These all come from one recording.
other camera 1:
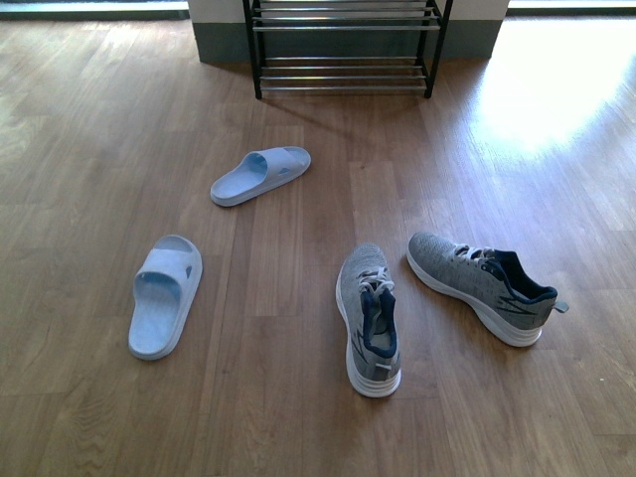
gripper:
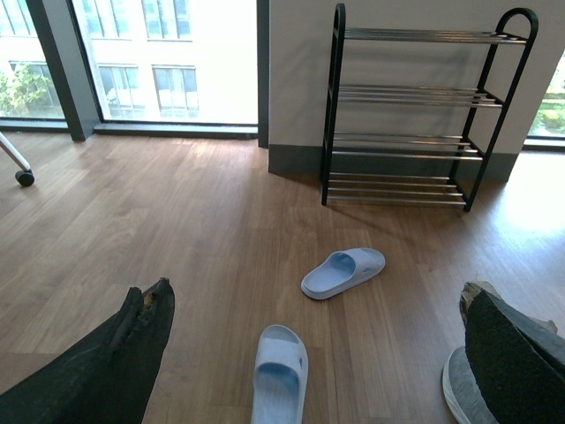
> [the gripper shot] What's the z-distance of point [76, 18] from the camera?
The depth is 58.1 inches.
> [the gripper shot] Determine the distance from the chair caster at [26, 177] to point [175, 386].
That's roughly 40.7 inches.
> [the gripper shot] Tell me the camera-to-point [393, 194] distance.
It's about 48.8 inches away.
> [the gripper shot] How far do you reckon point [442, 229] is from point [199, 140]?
It's about 43.6 inches.
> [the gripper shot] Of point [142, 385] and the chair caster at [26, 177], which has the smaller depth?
That's point [142, 385].
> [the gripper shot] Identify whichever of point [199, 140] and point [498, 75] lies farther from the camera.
Point [199, 140], it's more distant.
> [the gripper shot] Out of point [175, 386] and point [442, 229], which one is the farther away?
Point [442, 229].
